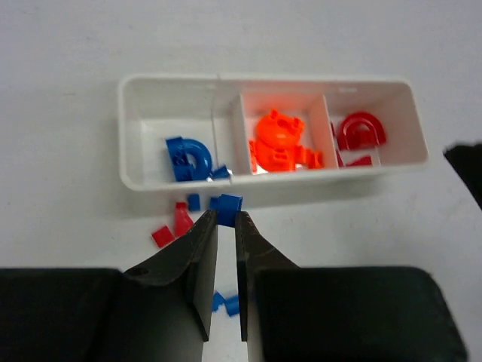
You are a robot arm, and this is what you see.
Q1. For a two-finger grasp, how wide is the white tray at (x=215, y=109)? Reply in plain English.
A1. Best guess: 11 centimetres.

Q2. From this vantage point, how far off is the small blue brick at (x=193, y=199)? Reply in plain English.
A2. Somewhere near 28 centimetres.

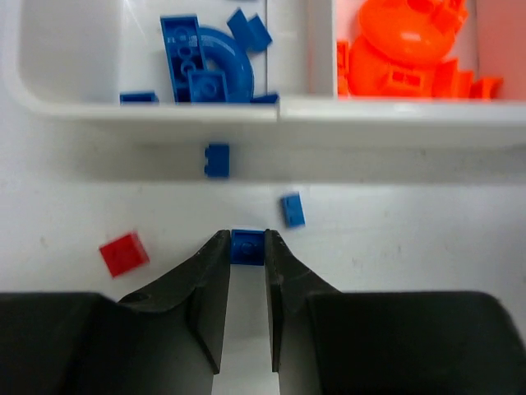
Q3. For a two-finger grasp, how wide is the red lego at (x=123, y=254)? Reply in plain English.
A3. Best guess: 2 centimetres.

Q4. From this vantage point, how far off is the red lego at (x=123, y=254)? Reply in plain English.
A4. Somewhere near 14 centimetres.

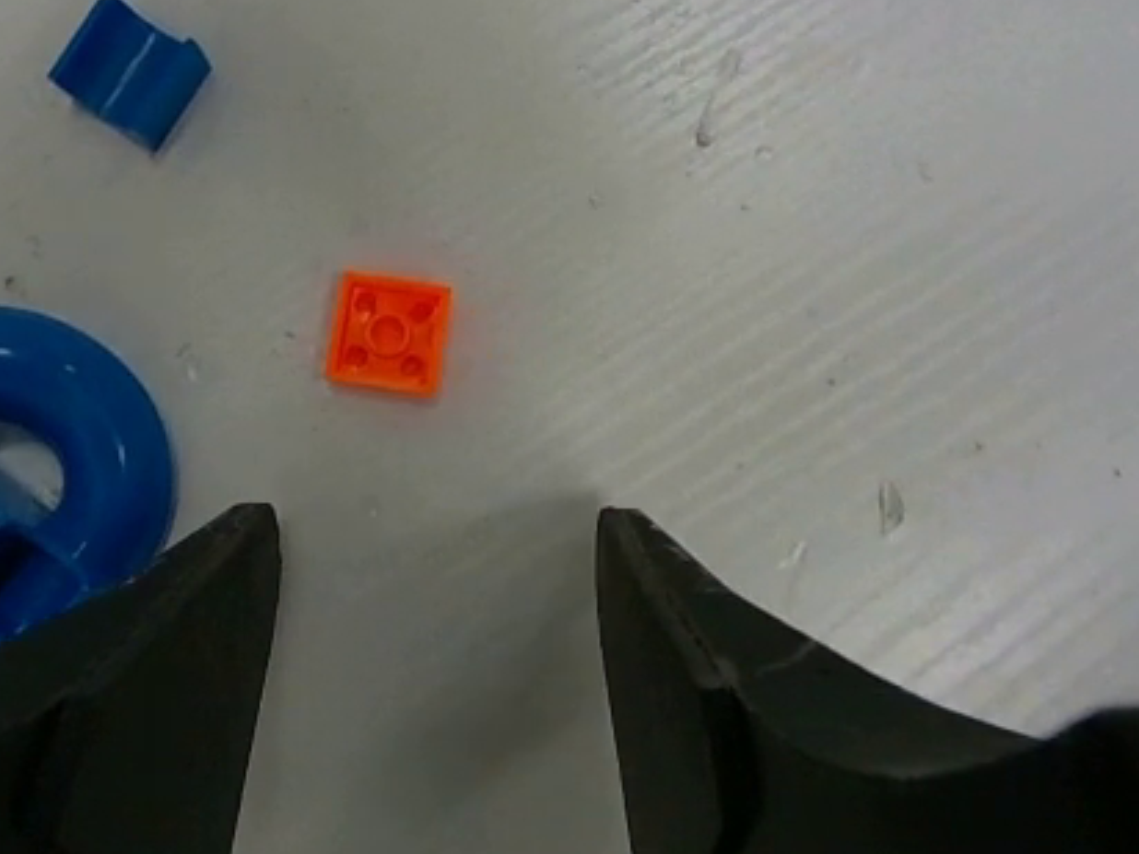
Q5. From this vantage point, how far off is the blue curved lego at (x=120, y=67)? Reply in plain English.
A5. Somewhere near 16 centimetres.

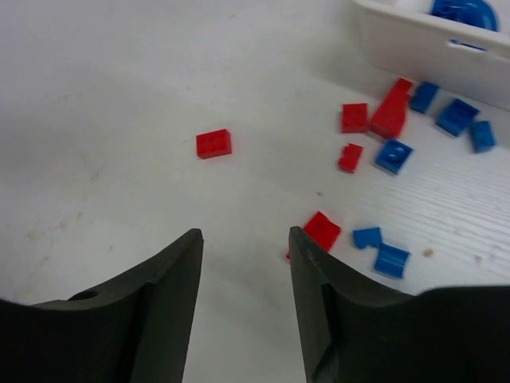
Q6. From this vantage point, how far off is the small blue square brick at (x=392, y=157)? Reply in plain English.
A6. Somewhere near 19 centimetres.

